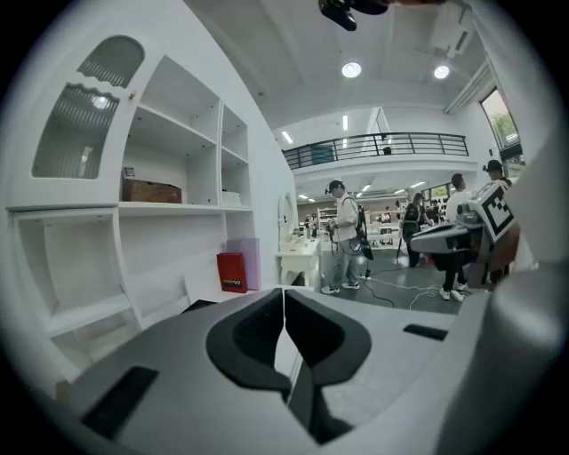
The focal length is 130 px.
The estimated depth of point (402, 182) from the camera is 3.928 metres.
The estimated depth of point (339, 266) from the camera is 1.960 metres.
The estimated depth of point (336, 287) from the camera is 1.970 metres.
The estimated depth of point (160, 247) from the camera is 0.477 metres.
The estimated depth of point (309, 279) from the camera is 1.565 metres.
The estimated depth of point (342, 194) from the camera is 1.856 metres.
